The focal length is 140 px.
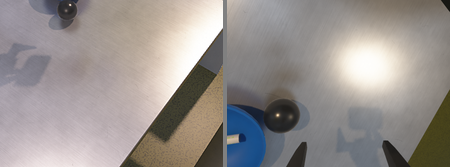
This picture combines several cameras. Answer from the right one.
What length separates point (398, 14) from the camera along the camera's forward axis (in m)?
0.306

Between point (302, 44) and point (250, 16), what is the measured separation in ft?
0.272

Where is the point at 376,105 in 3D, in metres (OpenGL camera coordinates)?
(0.091, -0.052, -0.344)

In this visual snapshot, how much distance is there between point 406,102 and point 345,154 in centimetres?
20.5

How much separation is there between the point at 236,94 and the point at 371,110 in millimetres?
270

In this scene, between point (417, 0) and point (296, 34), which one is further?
point (417, 0)

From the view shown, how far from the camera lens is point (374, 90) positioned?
0.330 metres

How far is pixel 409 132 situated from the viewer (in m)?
0.417

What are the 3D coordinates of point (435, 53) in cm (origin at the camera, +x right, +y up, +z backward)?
(25.0, 7.7, -37.7)

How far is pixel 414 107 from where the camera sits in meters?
0.397

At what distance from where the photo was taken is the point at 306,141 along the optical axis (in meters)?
0.294

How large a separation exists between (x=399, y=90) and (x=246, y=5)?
0.349 m

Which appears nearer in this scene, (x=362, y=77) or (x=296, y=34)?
(x=296, y=34)

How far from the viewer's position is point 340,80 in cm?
29.0

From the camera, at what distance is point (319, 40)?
25.5 centimetres

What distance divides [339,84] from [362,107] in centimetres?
8.1

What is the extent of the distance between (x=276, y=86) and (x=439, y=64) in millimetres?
412

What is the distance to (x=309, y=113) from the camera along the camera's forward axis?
11.07 inches

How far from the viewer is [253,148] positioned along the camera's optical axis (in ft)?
0.780

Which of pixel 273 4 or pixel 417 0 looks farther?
pixel 417 0

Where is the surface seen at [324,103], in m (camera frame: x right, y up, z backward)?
(-0.028, -0.041, -0.289)
